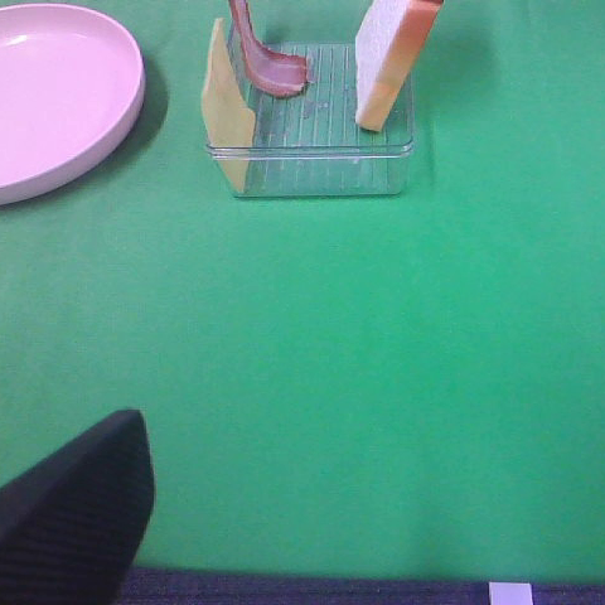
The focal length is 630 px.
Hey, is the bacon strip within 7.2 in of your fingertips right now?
No.

